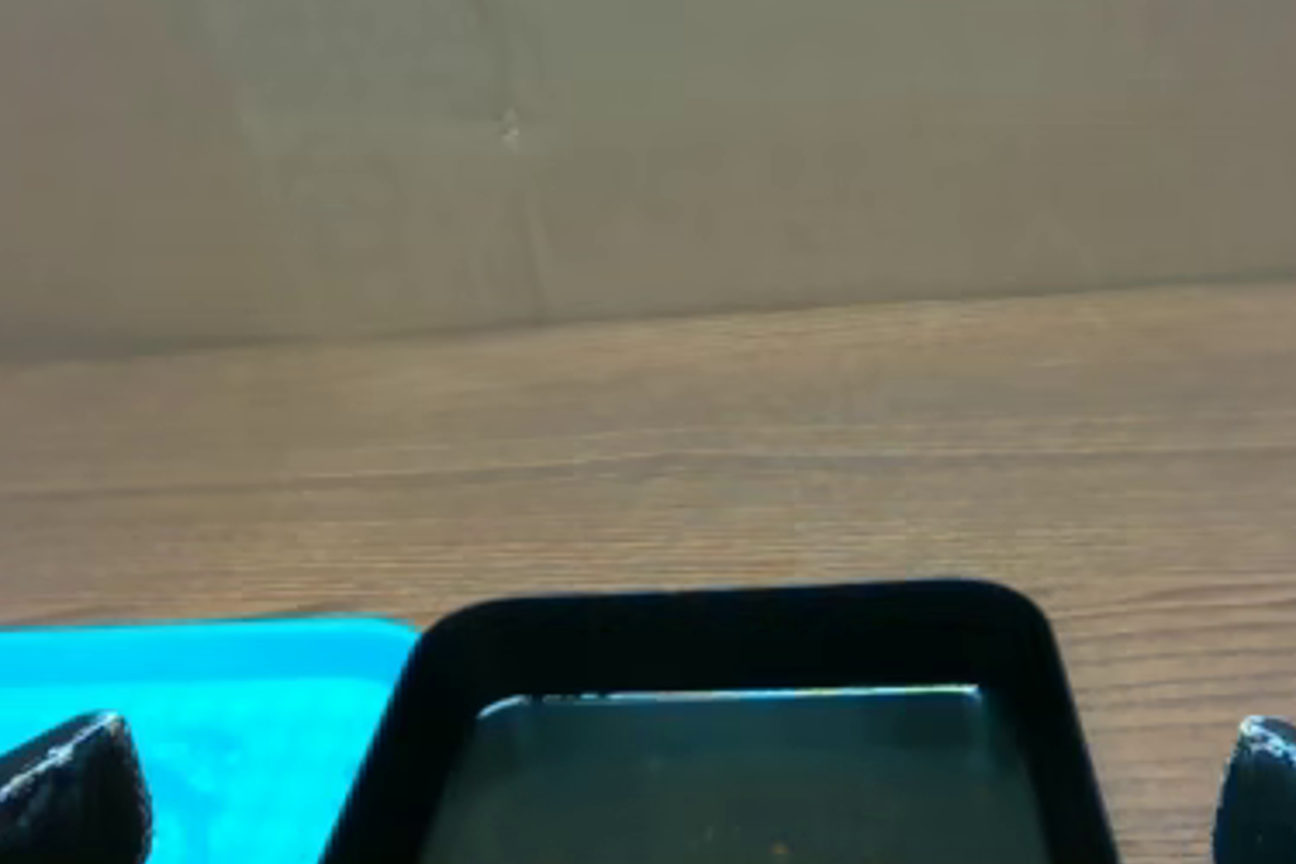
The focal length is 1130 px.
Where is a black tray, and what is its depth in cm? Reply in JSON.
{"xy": [741, 789], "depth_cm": 32.2}
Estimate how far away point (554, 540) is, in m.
0.456
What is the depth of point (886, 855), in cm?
29.6
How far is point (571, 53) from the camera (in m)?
0.577
